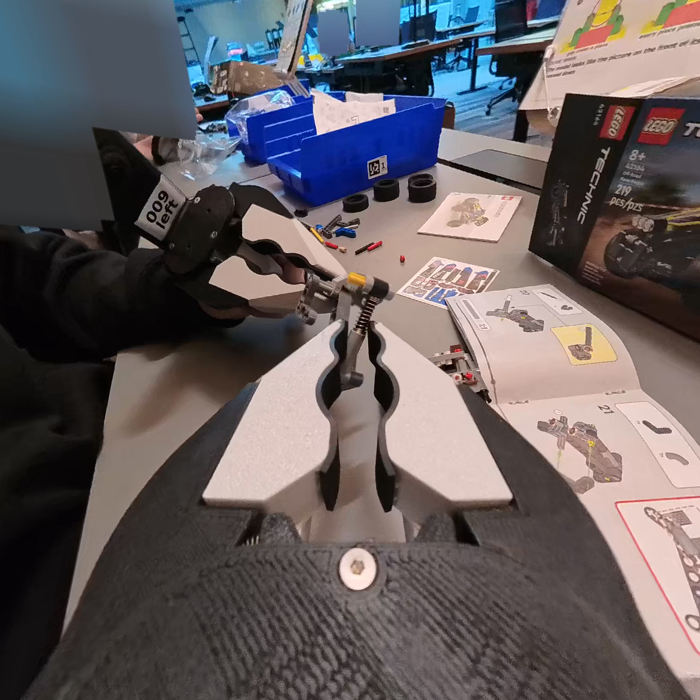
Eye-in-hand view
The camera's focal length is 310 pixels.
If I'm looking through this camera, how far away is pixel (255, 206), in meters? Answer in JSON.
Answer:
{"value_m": 0.219}
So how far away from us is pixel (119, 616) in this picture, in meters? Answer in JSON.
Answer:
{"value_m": 0.048}
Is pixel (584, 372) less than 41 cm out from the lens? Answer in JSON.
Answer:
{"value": true}
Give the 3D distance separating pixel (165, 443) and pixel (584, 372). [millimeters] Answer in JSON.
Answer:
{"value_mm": 314}
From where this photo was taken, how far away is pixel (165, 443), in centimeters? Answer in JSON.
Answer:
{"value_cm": 24.6}
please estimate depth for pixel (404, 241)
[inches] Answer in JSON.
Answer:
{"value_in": 16.3}
